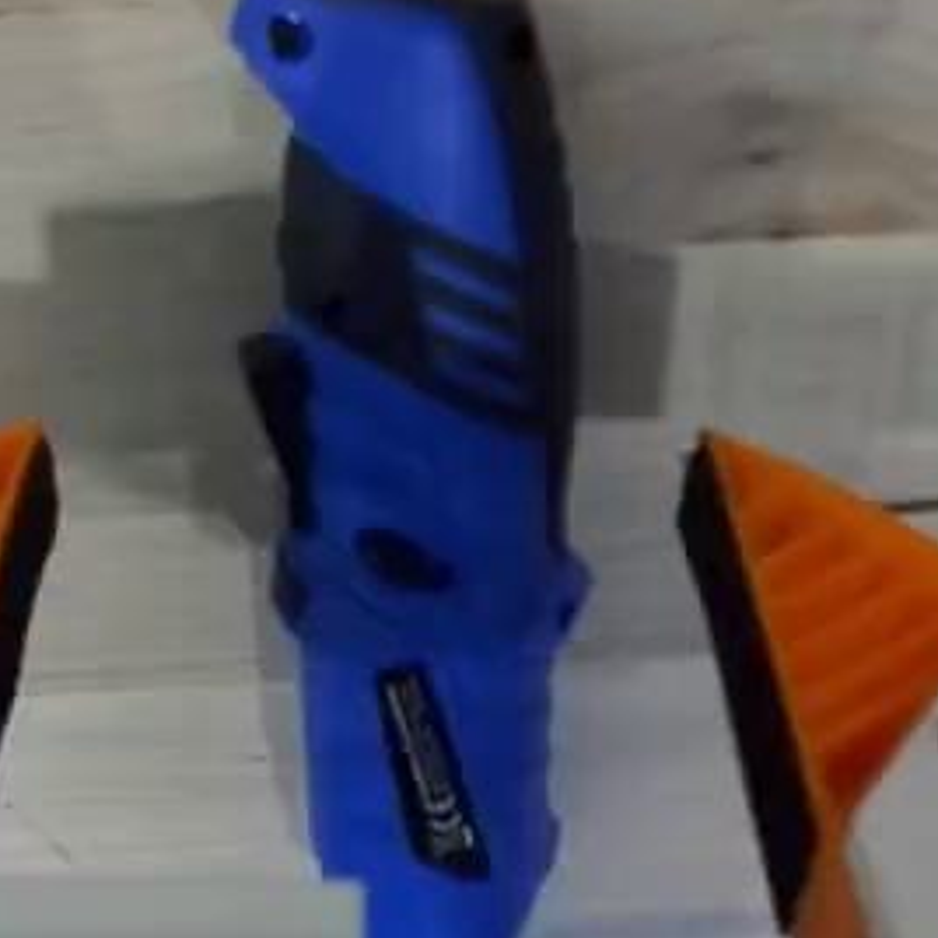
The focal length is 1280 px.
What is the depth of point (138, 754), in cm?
27.6
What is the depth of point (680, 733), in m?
0.280
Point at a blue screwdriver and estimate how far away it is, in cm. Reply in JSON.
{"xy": [411, 372], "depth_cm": 19.7}
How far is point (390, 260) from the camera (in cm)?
19.0
